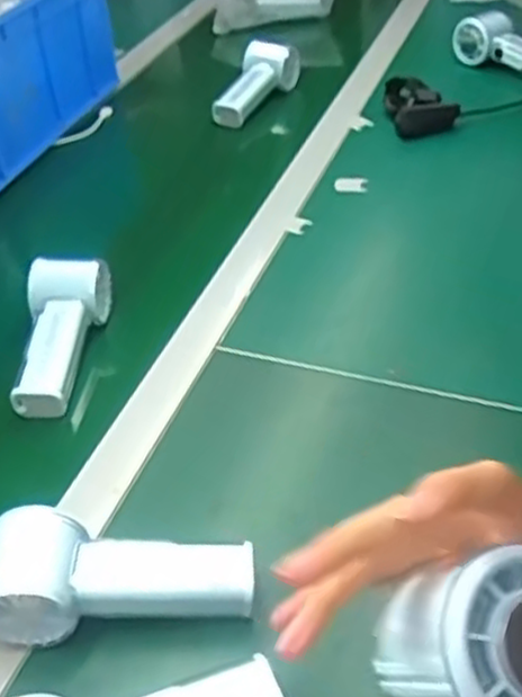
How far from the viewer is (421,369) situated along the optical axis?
109.3 centimetres

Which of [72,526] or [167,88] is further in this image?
[167,88]

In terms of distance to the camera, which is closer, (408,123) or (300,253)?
(408,123)

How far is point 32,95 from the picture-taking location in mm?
955

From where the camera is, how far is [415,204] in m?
0.997

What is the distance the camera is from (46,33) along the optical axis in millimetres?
969

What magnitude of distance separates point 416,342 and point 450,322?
2.01 inches

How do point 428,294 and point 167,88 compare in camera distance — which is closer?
point 428,294

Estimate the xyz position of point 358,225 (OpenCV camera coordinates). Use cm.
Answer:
(12.1, -15.3, 101.9)

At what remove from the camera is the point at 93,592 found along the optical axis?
17.98 inches

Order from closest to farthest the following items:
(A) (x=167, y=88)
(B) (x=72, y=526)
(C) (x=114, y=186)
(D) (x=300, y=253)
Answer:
(B) (x=72, y=526) → (D) (x=300, y=253) → (C) (x=114, y=186) → (A) (x=167, y=88)

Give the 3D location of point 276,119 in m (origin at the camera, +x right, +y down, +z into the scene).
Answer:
(0.021, -0.321, 1.141)

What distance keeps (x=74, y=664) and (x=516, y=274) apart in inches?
29.82

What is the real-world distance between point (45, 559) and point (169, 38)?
3.831ft

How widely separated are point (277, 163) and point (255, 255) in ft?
0.734

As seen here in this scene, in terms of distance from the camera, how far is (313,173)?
3.343 feet

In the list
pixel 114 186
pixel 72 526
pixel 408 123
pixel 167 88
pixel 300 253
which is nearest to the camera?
pixel 72 526

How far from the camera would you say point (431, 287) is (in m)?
1.054

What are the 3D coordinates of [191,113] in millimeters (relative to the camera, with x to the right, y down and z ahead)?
(-131, -447, 1541)

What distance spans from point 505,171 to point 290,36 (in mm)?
533

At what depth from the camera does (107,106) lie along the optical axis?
1.079 meters

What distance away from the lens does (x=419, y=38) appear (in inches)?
41.72

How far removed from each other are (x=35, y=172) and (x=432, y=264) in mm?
508
